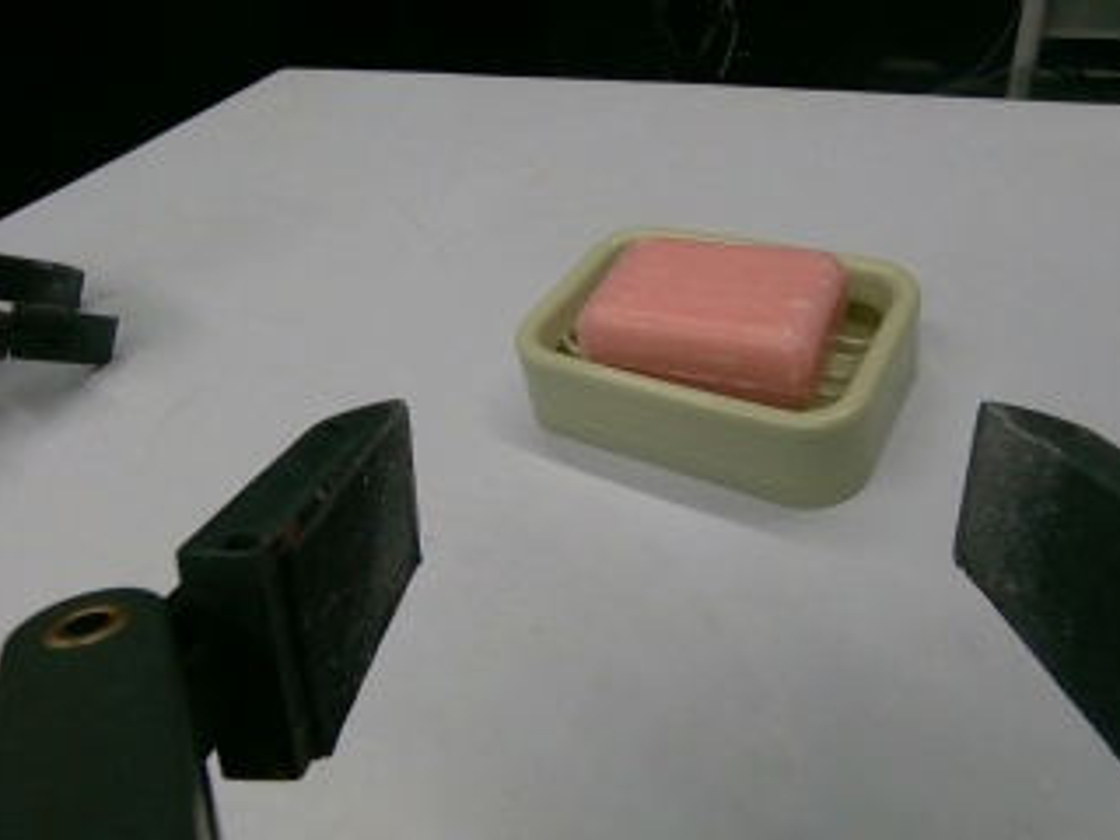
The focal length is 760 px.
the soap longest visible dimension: 0.076 m
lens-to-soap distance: 0.228 m
